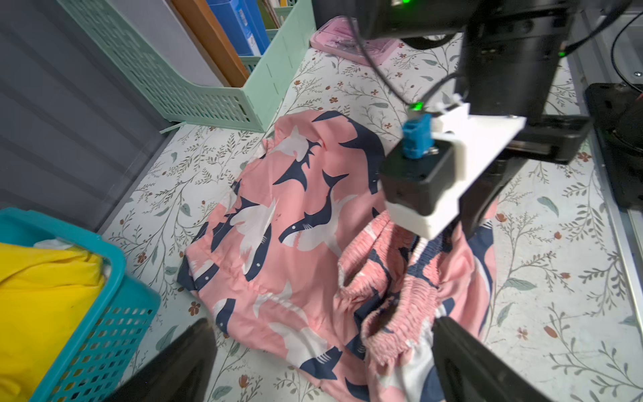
What's the along-axis gap between the gripper tips and the basket at (85, 372) (cm)?

6.6

What's the along-axis gap between the gripper tips and the pink shark-printed fabric shorts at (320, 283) (cm)?

13.7

What's the along-axis gap between the gripper tips and the yellow cloth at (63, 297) (cm)?

9.4

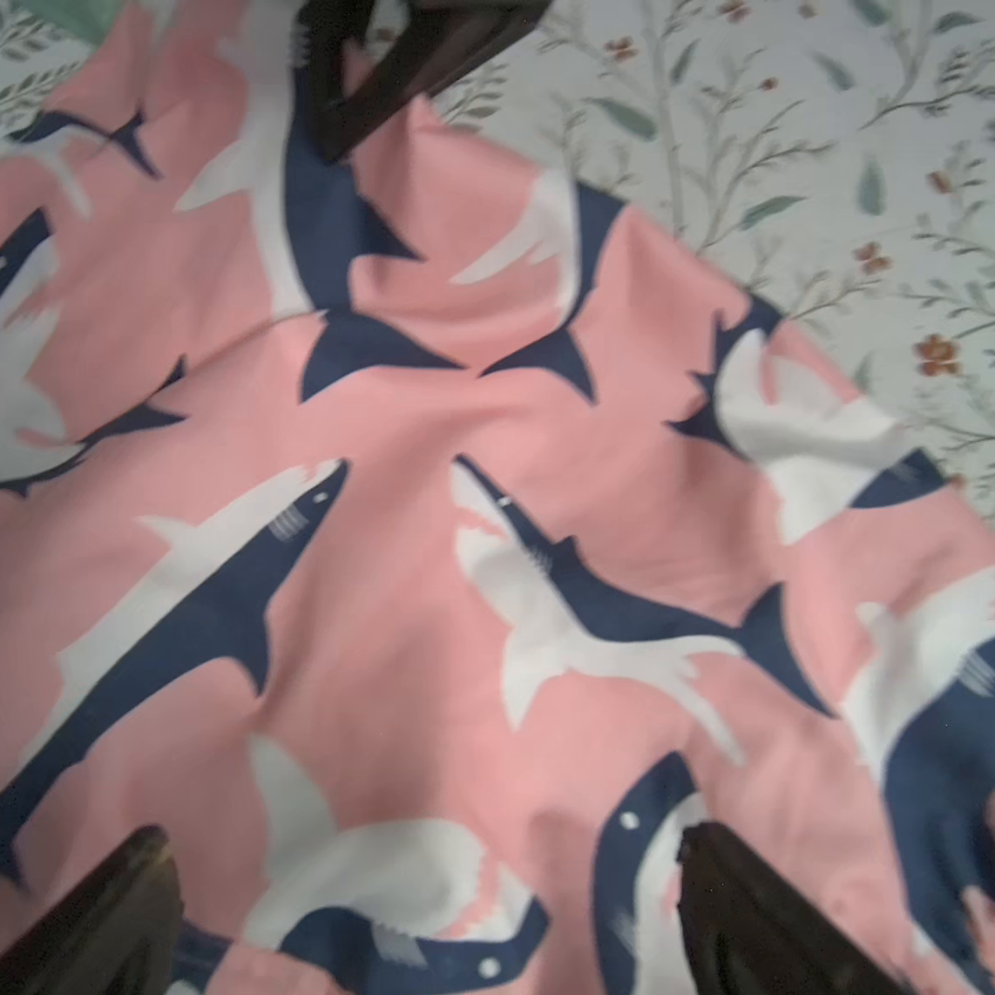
What's the along-axis gap between the gripper tips and the pink shark-printed fabric shorts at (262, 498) (cm)?

10.7

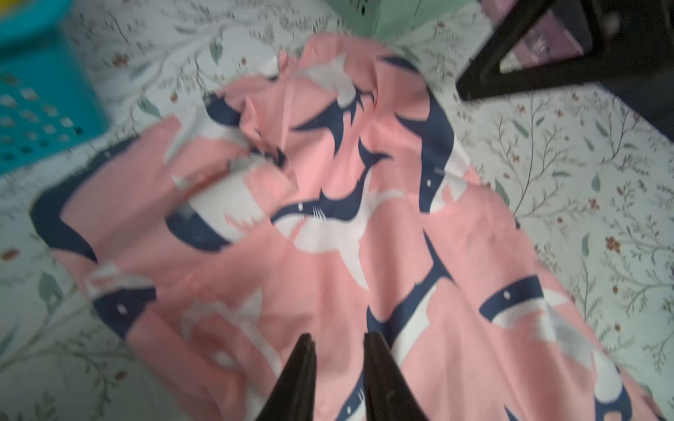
What's the along-axis gap between the gripper tips and the pink shark-printed fabric shorts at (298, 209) (cm)?

10.7

